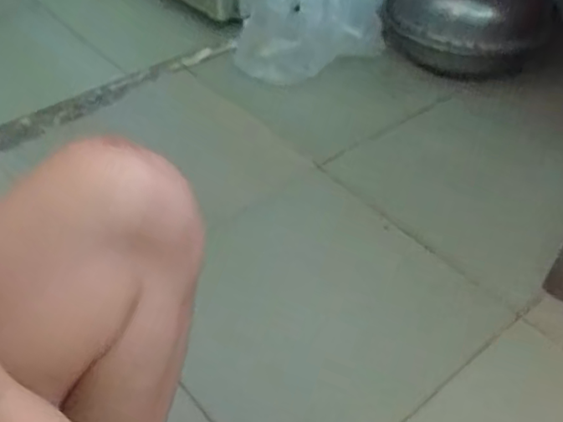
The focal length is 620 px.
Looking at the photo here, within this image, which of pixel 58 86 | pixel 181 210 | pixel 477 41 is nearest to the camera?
pixel 181 210

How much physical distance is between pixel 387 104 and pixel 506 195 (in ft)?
1.086

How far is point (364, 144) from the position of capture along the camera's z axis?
1.131 metres

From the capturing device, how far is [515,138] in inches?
41.01

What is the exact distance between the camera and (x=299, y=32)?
117.1cm

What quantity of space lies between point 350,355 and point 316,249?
0.176 metres

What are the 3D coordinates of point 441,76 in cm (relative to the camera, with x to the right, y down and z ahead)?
(32.5, -27.4, 124.4)

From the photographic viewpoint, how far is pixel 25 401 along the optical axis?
0.354m

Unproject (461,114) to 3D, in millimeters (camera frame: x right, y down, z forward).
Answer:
(336, -180, 1140)

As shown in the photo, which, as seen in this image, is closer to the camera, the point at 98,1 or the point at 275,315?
the point at 275,315

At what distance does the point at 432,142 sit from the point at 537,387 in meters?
0.477

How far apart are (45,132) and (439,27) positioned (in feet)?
2.476

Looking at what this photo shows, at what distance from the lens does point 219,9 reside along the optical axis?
3.999ft

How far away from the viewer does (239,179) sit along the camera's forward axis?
109.1cm

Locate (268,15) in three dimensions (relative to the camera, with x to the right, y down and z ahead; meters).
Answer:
(-0.024, -0.384, 1.213)

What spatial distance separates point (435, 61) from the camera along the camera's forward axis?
4.008ft

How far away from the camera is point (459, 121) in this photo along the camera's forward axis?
1.128 m

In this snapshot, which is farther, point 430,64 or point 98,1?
point 98,1

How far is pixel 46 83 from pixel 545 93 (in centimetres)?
101.2

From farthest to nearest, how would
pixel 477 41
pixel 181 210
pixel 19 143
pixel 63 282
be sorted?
1. pixel 477 41
2. pixel 19 143
3. pixel 181 210
4. pixel 63 282

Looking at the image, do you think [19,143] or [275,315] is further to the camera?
[19,143]

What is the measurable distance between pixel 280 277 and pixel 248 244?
71mm

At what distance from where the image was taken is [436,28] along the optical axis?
1.188 meters
